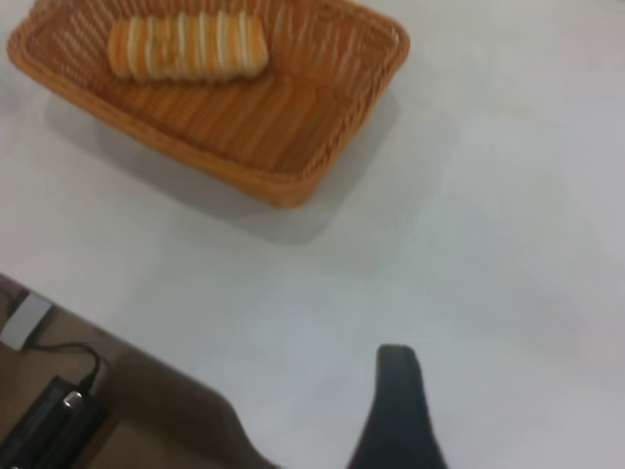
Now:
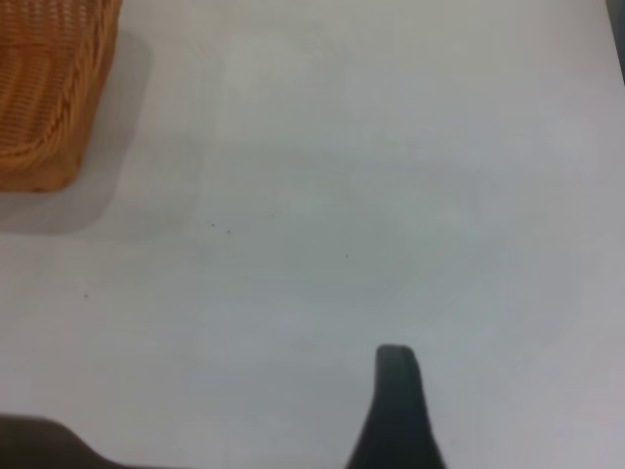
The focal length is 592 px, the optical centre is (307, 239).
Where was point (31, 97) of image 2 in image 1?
[291, 123]
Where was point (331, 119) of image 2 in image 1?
[545, 220]
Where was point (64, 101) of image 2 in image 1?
[328, 147]
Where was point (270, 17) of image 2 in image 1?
[518, 105]
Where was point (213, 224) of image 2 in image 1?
[404, 280]
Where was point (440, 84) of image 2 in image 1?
out of view
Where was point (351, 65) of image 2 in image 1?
[582, 174]
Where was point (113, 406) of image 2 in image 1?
[275, 408]
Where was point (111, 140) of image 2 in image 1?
[342, 177]
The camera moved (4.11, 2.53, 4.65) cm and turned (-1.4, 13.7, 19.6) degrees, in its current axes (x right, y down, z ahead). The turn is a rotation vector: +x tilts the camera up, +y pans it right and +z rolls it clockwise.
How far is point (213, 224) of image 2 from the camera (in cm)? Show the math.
Same point in image 1: (404, 280)
Lens distortion: small
Without the rotation = (404, 280) rotated by (1.4, -13.7, -19.6) degrees = (270, 255)
Shift in x = 270 − 213 = 57 px
Pixels from centre = 270 − 307 = -37 px
Depth = (focal length × move right − pixels from centre × move ahead) ÷ shift = (592 × 4.11 − (-37) × 4.65) ÷ 57 = (2433.12 − (-172.05)) ÷ 57 = 2605.17 ÷ 57 = 45.7 cm
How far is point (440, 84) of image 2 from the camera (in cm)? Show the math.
Same point in image 1: out of view, so can't triangulate
Depth ≈ 53.6 cm
